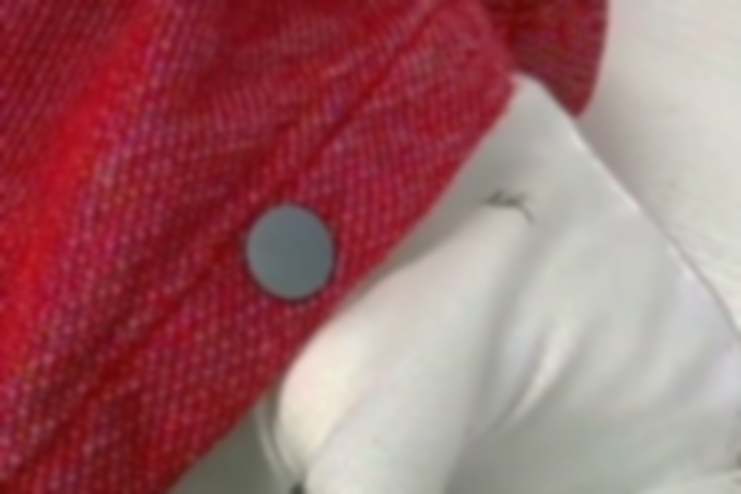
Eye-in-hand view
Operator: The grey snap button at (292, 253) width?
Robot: 1.2 cm
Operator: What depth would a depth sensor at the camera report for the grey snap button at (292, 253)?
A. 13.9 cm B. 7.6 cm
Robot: A
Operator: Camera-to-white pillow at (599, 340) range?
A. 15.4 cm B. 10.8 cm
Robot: A
